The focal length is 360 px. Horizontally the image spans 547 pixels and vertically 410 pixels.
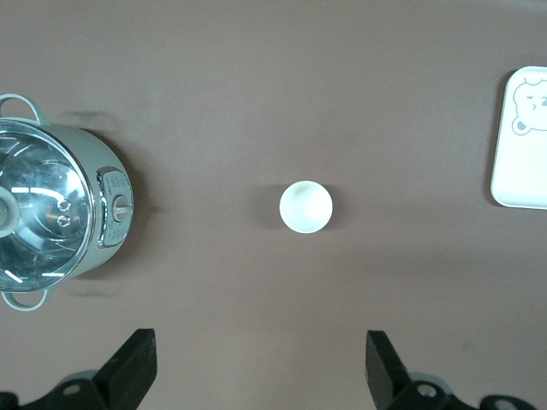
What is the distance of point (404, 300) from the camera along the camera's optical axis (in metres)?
0.611

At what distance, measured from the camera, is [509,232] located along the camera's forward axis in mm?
586

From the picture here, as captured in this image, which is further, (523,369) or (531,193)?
(523,369)

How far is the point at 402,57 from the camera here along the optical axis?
570 millimetres

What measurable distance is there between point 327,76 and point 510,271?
451 millimetres

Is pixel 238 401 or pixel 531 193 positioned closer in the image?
pixel 531 193

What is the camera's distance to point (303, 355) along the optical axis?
2.081 feet

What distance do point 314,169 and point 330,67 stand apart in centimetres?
16.5

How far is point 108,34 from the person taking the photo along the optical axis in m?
0.600

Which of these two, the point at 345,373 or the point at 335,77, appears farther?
the point at 345,373

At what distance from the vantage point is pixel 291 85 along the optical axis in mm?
587

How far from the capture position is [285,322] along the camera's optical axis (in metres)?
0.630

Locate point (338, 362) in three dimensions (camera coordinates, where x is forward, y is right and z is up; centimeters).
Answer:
(63.1, 11.6, -28.4)

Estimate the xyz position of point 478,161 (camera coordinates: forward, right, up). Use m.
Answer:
(0.578, 0.337, 0.071)

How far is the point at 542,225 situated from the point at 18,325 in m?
0.949

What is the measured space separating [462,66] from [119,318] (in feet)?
2.393

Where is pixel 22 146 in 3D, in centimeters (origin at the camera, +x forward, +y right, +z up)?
(53.3, -36.8, 8.5)

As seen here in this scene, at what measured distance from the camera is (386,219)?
0.599 m

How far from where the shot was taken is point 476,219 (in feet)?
1.927

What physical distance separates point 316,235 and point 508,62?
412mm

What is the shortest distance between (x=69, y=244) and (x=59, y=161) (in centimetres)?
13.0
